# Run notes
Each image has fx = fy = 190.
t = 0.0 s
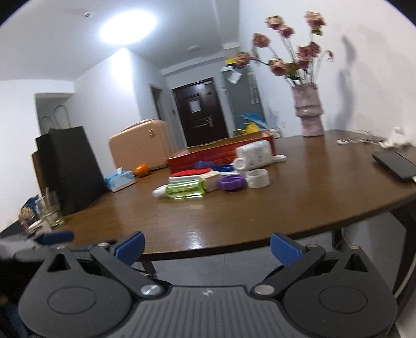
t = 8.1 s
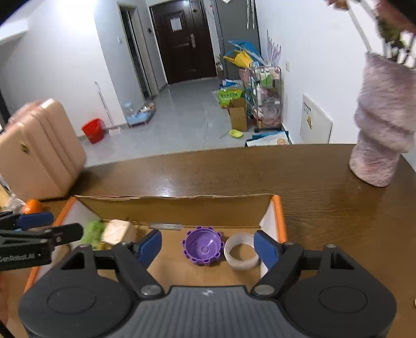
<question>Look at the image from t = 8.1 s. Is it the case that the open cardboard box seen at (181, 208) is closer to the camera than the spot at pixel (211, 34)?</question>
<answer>yes</answer>
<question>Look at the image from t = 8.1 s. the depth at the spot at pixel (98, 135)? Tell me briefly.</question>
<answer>2468 mm.</answer>
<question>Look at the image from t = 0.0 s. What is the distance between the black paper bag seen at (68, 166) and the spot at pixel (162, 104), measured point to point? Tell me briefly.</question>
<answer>4004 mm</answer>
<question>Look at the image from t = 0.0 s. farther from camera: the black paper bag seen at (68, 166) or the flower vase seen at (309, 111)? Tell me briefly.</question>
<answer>Probably the flower vase.</answer>
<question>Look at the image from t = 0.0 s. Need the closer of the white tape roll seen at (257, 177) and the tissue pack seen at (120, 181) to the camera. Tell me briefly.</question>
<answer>That would be the white tape roll.</answer>
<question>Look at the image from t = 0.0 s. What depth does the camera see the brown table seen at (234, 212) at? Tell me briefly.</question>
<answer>The depth is 298 mm.</answer>
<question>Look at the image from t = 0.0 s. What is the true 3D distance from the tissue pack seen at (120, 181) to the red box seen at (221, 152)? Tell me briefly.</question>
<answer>Estimated: 426 mm.</answer>
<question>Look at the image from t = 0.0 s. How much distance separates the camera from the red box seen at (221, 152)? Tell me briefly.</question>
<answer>550 mm from the camera.</answer>
